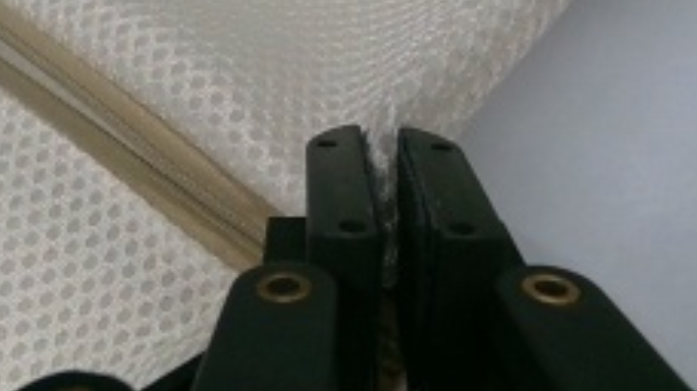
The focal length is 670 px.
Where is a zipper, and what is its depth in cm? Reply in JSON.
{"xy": [25, 68], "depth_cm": 13.3}
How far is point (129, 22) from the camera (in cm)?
13.0
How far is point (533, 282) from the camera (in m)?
0.071
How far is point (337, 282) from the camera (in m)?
0.078
